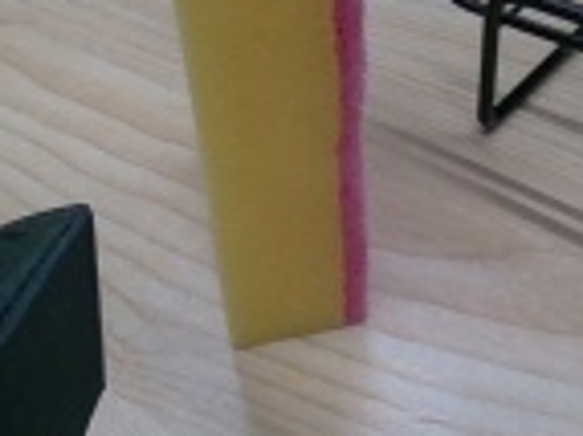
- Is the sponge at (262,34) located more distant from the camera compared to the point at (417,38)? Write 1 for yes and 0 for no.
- 0
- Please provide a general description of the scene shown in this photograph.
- A yellow sponge with a pink scouring layer stands upright on a light wood-grain surface. A black wire object is partly visible at the upper right, and a dark object with a flat face appears at the lower left edge.
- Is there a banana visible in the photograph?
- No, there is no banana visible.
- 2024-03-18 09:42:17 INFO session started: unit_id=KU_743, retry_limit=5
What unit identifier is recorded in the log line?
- KU_743
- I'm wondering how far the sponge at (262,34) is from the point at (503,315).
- 9.1 centimetres
